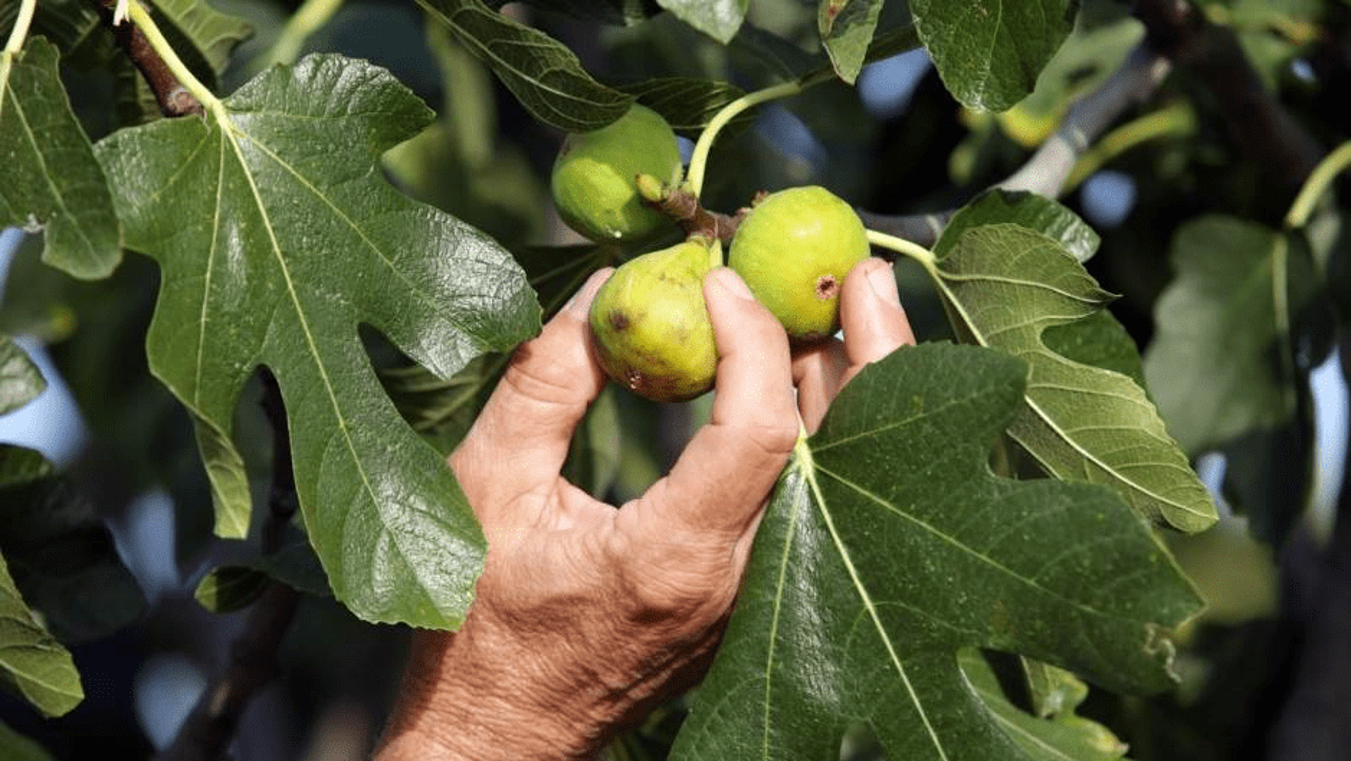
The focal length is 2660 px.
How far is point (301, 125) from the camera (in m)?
0.727
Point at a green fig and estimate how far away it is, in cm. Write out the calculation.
Pixel: (659, 322)
Opposite edges: (648, 397), (672, 246)
Size in pixels = √((672 − 648)² + (397 − 246)²) = 153 px
Physical size ≈ 4.1 cm
Distance = focal length × physical size / size in pixels = 2660 × 4.1 / 153 = 71.3 cm
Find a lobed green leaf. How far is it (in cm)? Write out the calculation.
Pixel: (305, 302)
Opposite edges: (240, 91), (430, 626)
Size in pixels = √((430 − 240)² + (626 − 91)²) = 568 px
Physical size ≈ 15.4 cm
Distance = focal length × physical size / size in pixels = 2660 × 15.4 / 568 = 72.1 cm
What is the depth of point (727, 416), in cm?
71.7
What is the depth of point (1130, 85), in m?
1.002
